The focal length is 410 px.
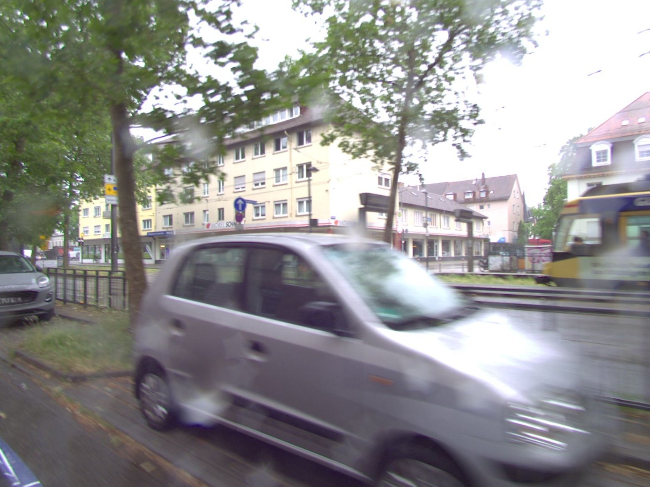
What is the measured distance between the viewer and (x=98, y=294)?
965 centimetres

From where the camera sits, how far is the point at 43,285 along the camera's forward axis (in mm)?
8737

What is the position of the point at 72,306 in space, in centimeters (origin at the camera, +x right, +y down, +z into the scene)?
(-658, 161, 1086)

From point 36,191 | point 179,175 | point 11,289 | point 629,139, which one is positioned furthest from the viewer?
point 629,139

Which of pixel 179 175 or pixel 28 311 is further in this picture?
pixel 28 311

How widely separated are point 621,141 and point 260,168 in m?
36.8

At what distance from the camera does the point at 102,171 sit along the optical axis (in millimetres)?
34343

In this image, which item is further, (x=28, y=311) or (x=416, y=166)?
(x=416, y=166)

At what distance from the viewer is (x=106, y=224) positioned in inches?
2311

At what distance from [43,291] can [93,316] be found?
1.08 metres

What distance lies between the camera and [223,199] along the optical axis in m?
40.9

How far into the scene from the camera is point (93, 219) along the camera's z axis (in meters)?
61.5

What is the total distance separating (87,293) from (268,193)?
86.4 ft

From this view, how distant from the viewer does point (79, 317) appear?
8.87 meters

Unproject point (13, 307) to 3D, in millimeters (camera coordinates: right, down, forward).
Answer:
(-6162, 1233, 8249)

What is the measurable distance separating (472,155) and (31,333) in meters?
12.8

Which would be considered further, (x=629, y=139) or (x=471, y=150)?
(x=629, y=139)

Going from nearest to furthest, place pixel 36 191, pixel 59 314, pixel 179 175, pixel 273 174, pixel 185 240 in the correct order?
pixel 185 240, pixel 179 175, pixel 59 314, pixel 36 191, pixel 273 174

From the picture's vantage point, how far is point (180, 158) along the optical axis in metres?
7.02

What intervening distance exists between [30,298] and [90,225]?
6141 cm

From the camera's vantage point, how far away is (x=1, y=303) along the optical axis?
8.09 metres

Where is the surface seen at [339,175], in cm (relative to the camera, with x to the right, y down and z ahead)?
(118, -528, 3324)

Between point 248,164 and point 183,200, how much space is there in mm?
31964
